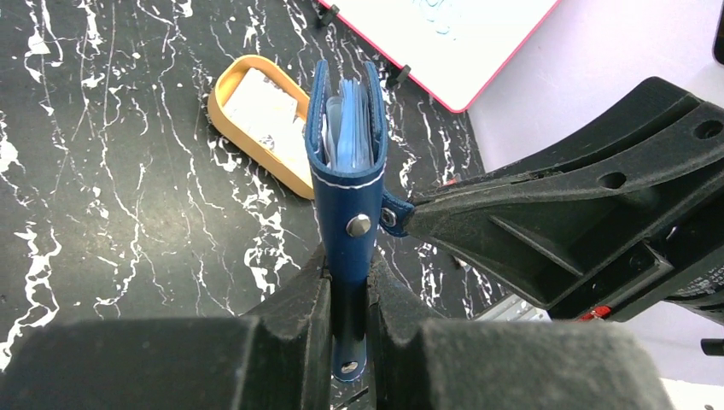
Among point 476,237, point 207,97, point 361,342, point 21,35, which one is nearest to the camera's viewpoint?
point 361,342

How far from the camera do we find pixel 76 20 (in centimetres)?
36.0

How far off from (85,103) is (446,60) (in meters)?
0.521

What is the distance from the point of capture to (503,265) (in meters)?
0.170

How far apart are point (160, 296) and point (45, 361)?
0.373 meters

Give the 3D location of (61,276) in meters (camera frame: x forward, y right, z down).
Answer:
(0.315, -0.254, 0.058)

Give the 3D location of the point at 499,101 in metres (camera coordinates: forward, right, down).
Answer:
(0.746, 0.293, -0.218)

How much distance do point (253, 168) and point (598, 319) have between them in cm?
37.9

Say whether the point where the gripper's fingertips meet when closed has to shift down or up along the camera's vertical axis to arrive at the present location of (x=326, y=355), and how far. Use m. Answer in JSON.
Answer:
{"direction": "down", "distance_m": 0.021}

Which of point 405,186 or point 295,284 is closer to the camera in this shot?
point 295,284

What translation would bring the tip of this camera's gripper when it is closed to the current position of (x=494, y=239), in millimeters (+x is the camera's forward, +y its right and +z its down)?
(12, 63, -4)

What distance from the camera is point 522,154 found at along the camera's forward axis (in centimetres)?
73.2

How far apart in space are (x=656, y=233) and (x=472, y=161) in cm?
61.5

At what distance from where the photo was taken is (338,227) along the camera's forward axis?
0.095m

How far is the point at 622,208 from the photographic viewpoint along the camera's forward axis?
0.149 m

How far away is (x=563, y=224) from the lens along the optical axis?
15.7 centimetres

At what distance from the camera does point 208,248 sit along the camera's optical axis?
39.5cm

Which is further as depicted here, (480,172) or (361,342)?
(480,172)

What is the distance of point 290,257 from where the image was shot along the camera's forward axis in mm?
453

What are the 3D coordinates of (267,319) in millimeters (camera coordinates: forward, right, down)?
(76, -18, 23)

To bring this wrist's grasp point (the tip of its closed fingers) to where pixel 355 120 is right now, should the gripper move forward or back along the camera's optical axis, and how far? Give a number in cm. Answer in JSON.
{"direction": "back", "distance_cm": 4.8}

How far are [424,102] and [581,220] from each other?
56.5cm

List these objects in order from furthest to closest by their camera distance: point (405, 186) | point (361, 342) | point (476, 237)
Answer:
1. point (405, 186)
2. point (476, 237)
3. point (361, 342)

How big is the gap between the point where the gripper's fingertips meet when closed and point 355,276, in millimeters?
40

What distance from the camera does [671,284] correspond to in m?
0.146

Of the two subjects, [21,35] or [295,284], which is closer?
[295,284]

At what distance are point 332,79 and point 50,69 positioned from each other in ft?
1.098
